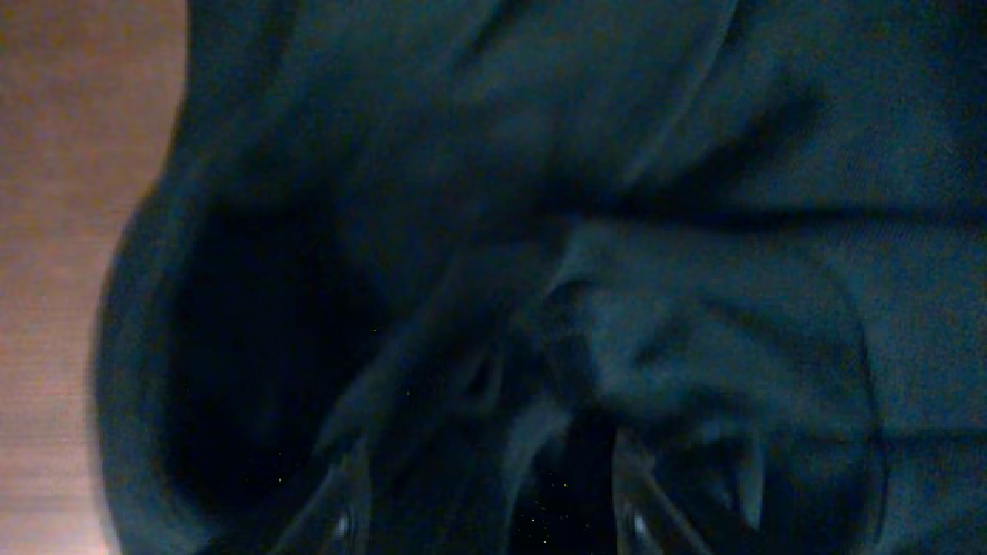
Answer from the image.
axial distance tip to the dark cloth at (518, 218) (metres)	0.064
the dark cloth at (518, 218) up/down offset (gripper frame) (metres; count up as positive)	0.025
